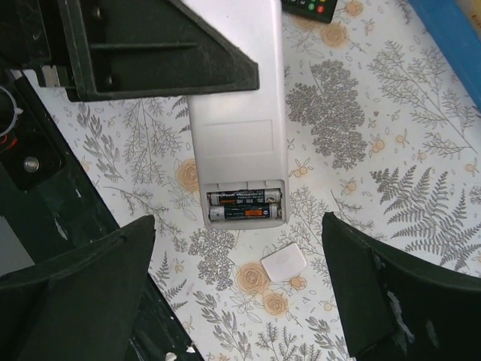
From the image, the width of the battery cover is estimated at 1.9 inches.
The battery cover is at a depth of 14.0 inches.
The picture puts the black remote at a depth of 13.1 inches.
